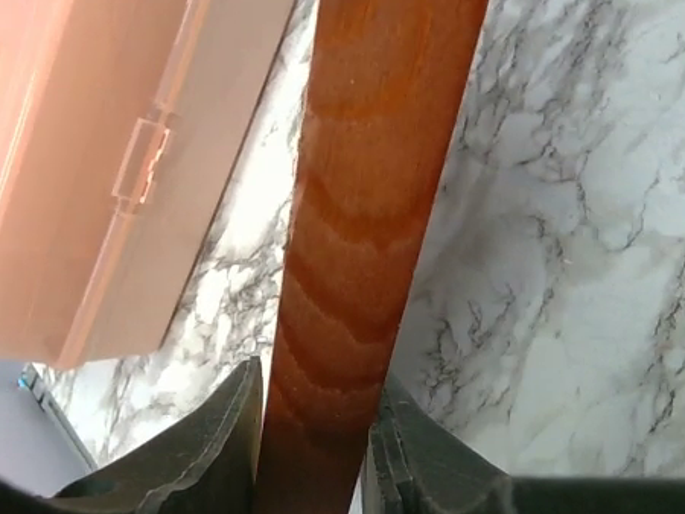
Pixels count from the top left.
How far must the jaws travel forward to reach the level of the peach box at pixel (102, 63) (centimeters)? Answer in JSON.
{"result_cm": 35.0}
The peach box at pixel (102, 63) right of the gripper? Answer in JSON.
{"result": false}
